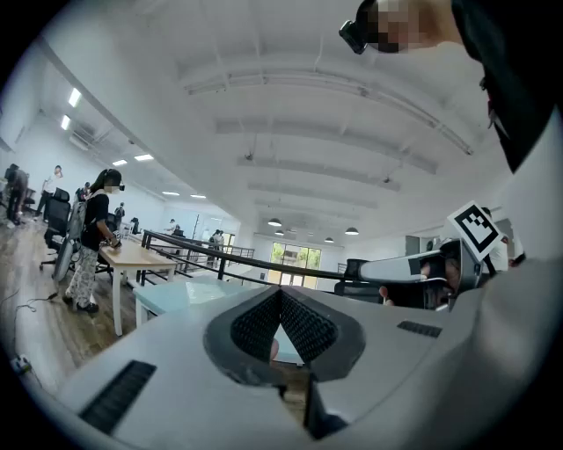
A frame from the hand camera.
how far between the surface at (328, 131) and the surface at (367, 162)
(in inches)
approx 59.8 inches
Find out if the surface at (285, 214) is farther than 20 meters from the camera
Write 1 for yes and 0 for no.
0
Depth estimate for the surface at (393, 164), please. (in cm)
Maybe 279.7 centimeters.
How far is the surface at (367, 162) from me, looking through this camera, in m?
Estimated at 3.081 meters.
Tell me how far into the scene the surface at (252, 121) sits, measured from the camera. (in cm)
Around 252.1 centimeters.
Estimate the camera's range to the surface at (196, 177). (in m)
Looks like 2.627 meters.
